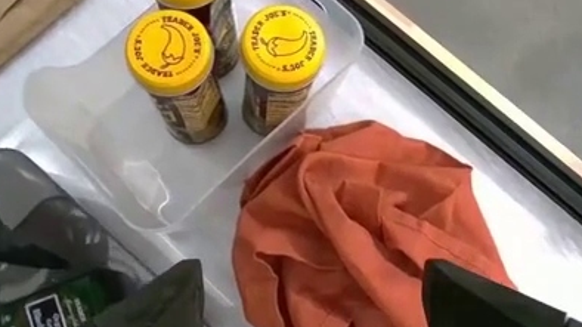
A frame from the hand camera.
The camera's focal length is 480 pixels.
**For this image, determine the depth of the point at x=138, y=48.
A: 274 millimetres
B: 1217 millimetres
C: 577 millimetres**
A

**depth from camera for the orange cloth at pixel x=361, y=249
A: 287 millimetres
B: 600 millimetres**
A

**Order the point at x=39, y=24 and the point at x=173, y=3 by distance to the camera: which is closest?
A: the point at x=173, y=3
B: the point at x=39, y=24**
A

